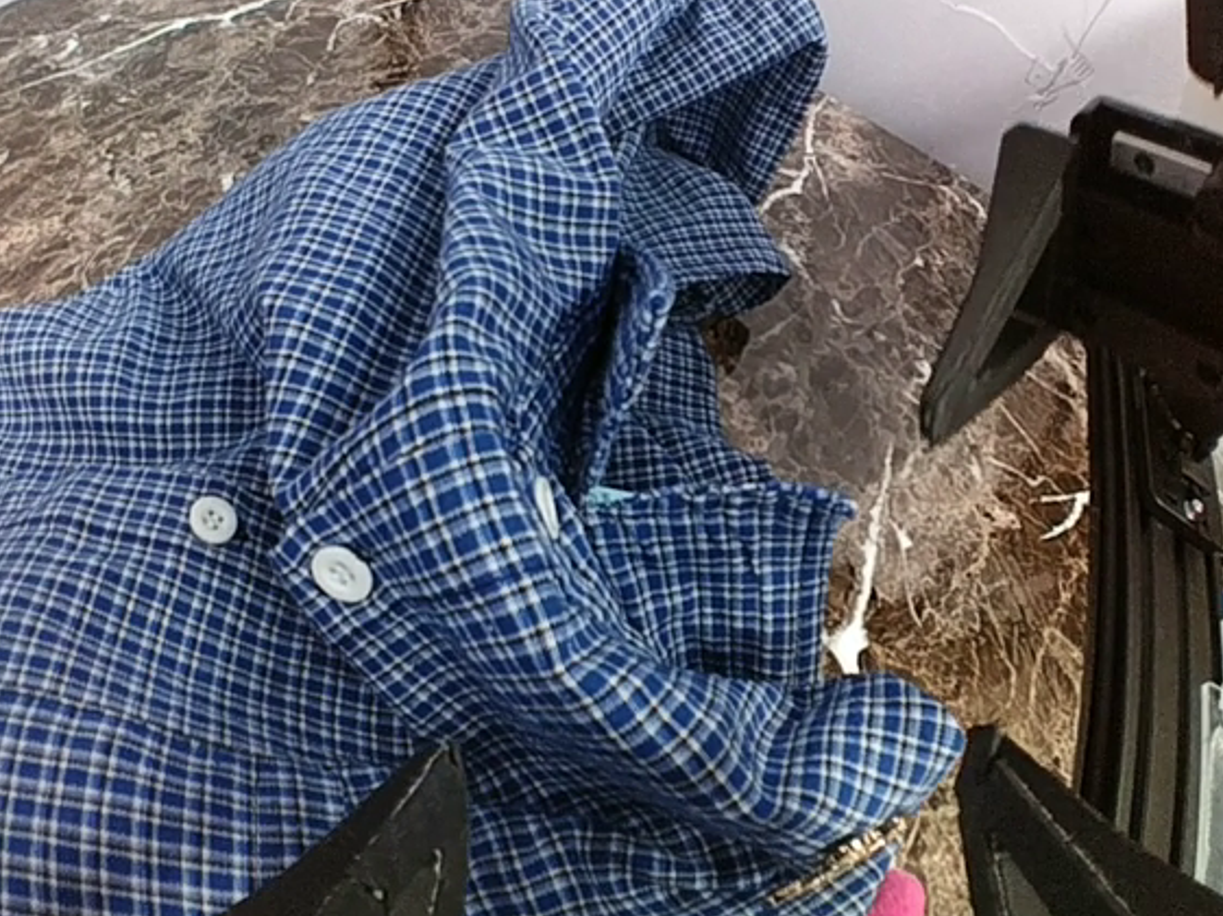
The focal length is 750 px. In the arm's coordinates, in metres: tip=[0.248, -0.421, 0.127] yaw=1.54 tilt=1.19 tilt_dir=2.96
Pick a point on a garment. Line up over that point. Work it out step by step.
Garment: pixel (419, 367)
Going straight down, the gripper lands at: (551, 870)
Gap right in the image ≈ -0.050 m
Gap up in the image ≈ 0.065 m
Image right, in the arm's axes = (cos(yaw), sin(yaw)) = (cos(1.54), sin(1.54)) = (0.031, 1.000)
Image up, in the arm's axes = (-sin(yaw), cos(yaw)) = (-1.000, 0.031)
Move = gap right * image right + gap up * image up = -0.050 * (0.031, 1.000) + 0.065 * (-1.000, 0.031) = (-0.067, -0.048) m
New position = tip + move = (0.248, -0.421) + (-0.067, -0.048) = (0.181, -0.469) m
Distance to move = sqrt((-0.067)^2 + (-0.048)^2) = 0.082 m
Already lined up (within 0.02 m)? 0.082 >= 0.02, so no
